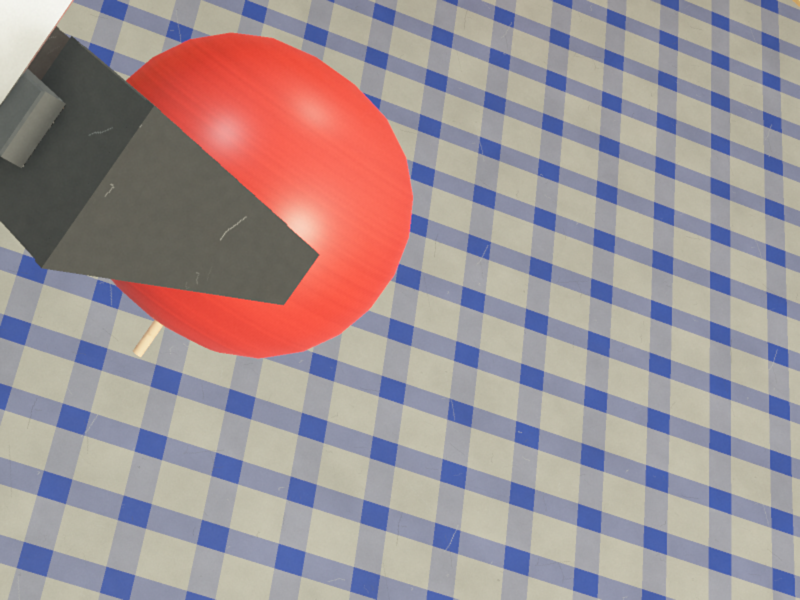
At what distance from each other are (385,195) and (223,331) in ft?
0.158

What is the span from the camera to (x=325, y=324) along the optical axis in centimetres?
42.6

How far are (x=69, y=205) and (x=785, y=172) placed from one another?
5.088 ft

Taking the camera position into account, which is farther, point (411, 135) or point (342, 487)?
point (411, 135)

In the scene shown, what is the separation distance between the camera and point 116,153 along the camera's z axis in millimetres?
327

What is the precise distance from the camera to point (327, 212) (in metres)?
0.409

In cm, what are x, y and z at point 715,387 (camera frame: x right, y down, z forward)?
(27.5, 7.6, 161.0)

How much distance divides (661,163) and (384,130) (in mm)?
1348

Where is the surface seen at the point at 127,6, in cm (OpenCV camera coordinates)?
(-23.5, -25.4, 159.7)

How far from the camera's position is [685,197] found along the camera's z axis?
173.6 centimetres

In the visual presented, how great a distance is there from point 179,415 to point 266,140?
3.249ft

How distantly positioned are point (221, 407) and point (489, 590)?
24.5 cm

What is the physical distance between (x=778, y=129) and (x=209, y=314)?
59.19 inches

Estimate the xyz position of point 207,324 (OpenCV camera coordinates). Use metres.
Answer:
(-0.044, 0.006, 0.419)

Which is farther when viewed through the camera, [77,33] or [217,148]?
[77,33]

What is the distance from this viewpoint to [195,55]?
1.377 ft

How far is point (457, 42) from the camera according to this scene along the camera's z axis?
68.34 inches

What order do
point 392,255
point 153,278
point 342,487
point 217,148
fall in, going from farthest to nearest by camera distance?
point 342,487, point 392,255, point 217,148, point 153,278

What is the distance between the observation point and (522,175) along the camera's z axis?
166.8 centimetres

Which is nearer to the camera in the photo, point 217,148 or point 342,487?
point 217,148

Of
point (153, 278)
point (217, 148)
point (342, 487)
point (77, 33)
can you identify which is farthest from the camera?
point (77, 33)

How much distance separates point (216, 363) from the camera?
4.653 ft

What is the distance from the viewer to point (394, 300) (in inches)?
60.00
